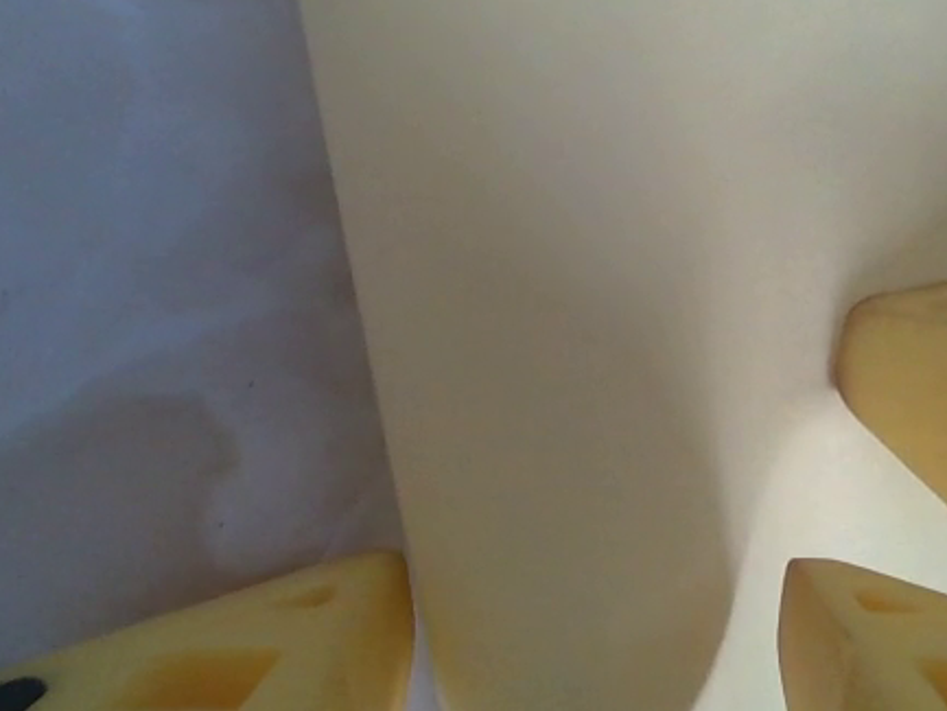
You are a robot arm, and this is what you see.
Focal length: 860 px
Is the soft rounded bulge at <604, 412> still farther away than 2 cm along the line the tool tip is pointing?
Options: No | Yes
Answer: No
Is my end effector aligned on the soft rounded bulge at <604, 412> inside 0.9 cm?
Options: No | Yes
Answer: No
